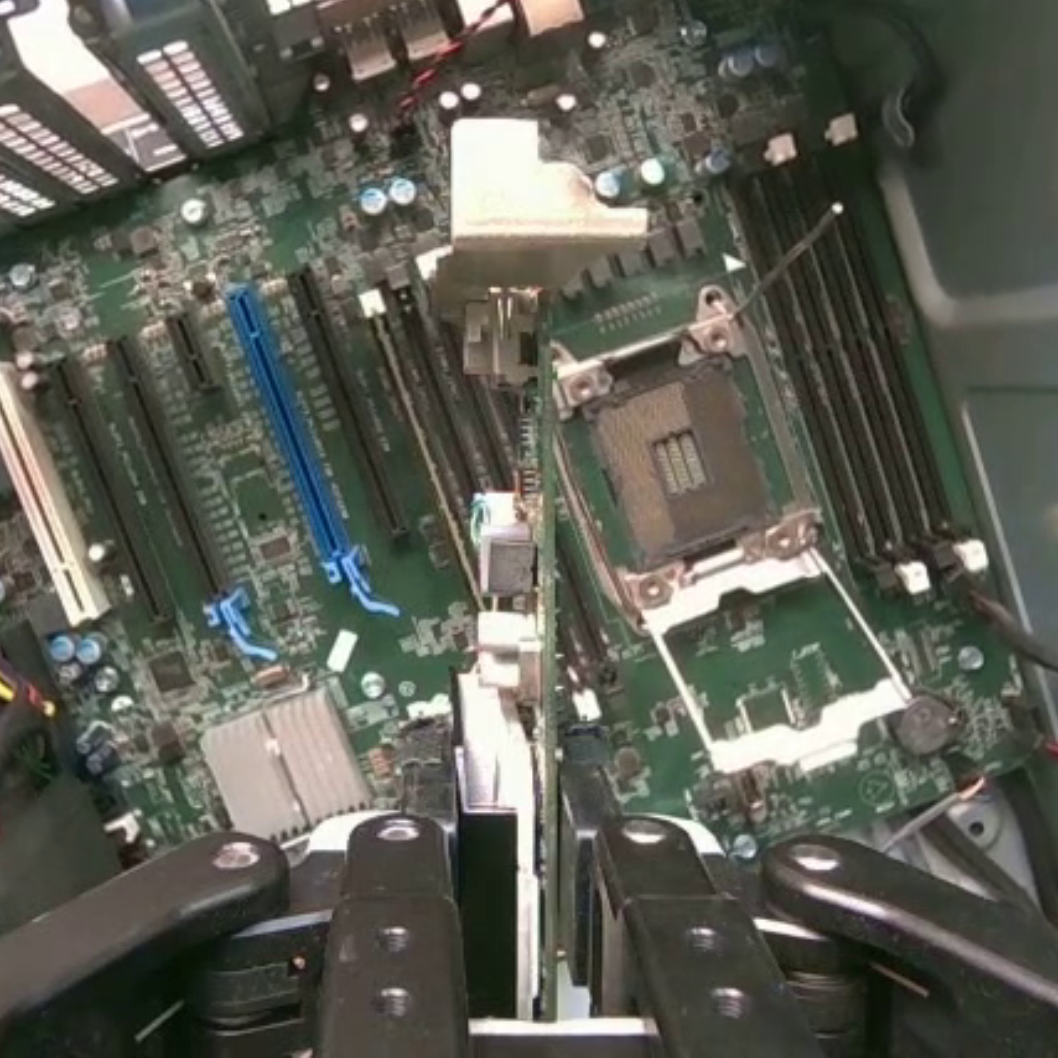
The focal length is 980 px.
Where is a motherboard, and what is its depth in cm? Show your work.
Pixel: (226, 462)
Edge pixels: (51, 670), (912, 316)
Apparent size = √((912 − 51)² + (670 − 316)²) = 931 px
Physical size ≈ 30.7 cm
Depth = focal length × physical size ÷ apparent size = 980 × 30.7 ÷ 931 = 32.3 cm
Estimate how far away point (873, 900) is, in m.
0.10
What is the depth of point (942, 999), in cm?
9.1
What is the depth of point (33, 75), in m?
0.21
